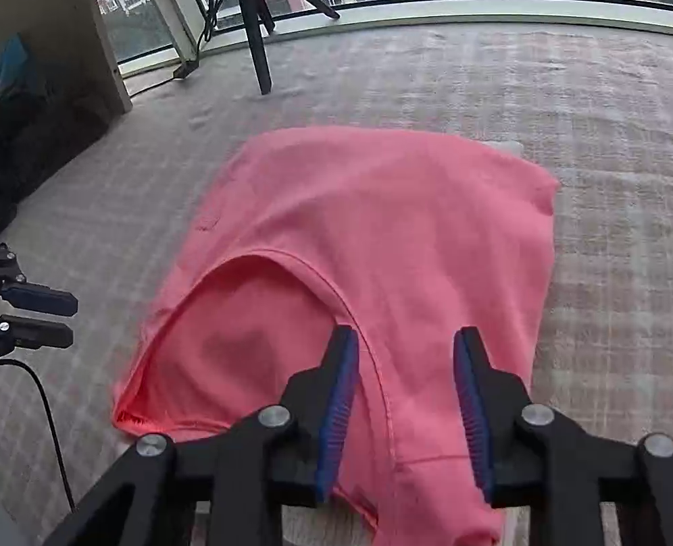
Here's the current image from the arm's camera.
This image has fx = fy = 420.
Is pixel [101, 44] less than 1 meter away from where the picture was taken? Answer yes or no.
Yes
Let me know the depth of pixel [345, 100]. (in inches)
About 15.9 inches
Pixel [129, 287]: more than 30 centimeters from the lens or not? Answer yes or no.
Yes
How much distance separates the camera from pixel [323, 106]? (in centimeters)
About 41.1 centimeters
